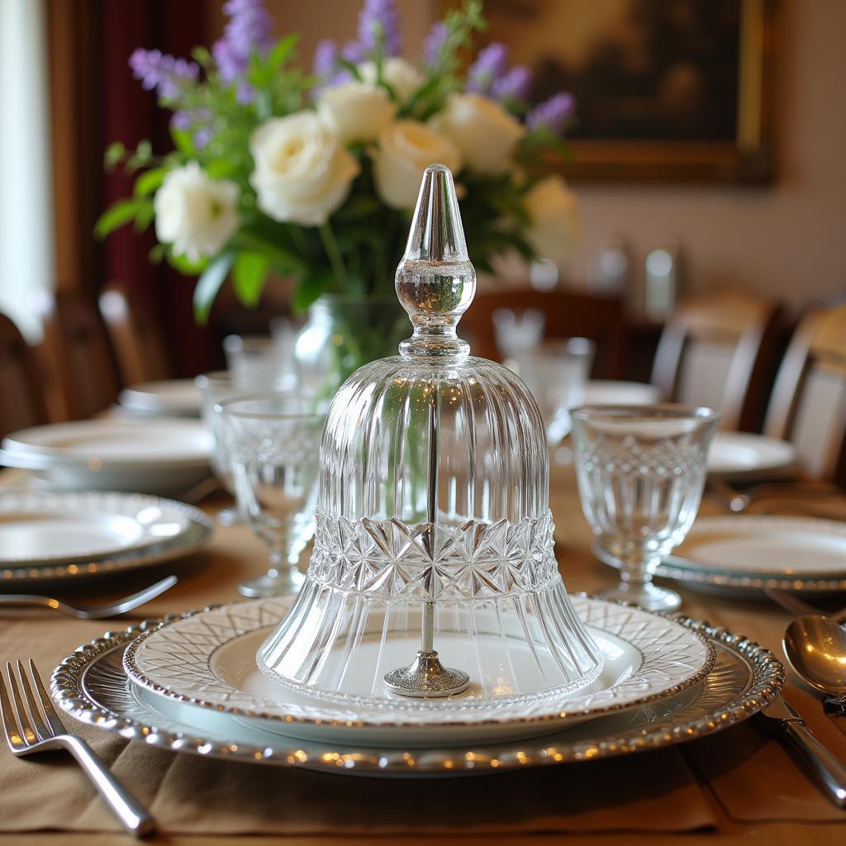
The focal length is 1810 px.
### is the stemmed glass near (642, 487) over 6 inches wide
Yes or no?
No.

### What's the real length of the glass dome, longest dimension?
10.1 inches.

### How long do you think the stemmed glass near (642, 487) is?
4.6 inches.

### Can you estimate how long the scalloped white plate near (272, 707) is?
10.2 inches.

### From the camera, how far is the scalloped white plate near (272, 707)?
30.1 inches.

